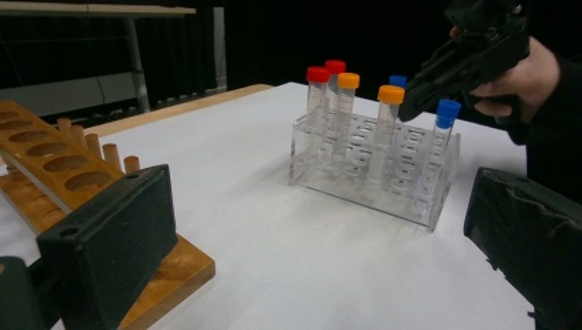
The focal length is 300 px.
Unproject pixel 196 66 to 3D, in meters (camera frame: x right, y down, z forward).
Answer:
(-0.802, -0.841, 2.536)

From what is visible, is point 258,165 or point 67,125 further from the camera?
point 258,165

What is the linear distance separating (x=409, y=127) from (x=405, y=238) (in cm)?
12.2

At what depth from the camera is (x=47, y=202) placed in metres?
0.254

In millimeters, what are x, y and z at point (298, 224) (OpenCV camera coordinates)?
(7, 55, 276)

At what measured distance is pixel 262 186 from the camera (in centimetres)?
33.0

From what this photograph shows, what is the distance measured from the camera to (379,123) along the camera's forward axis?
0.270 meters

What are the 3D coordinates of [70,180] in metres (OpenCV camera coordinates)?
(-0.126, 0.009, 0.169)

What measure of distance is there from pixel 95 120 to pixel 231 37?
1.193 meters

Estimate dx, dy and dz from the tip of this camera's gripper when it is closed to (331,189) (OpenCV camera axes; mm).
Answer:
(33, 17, 201)

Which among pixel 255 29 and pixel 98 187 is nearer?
pixel 98 187

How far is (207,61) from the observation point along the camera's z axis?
2608mm

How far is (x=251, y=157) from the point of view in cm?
38.8

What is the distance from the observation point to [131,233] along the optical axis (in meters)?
0.067

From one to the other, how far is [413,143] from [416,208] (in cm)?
6.2

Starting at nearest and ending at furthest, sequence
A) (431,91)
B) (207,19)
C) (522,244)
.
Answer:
1. (522,244)
2. (431,91)
3. (207,19)

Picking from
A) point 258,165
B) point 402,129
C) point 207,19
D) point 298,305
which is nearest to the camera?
point 298,305

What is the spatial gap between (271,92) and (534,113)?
0.474 meters

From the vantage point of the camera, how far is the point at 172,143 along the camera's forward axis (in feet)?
1.343

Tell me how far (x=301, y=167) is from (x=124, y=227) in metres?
0.262

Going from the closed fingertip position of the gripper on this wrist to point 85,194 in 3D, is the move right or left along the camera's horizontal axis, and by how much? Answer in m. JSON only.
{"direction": "left", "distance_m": 0.120}

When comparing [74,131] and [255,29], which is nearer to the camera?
[74,131]

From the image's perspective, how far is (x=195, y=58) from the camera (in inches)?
98.35

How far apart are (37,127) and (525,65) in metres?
0.423

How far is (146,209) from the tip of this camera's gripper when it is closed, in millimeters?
61

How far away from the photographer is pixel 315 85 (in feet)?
0.929

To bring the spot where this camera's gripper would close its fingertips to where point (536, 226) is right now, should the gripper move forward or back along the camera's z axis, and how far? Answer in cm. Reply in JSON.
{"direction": "back", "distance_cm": 4.8}
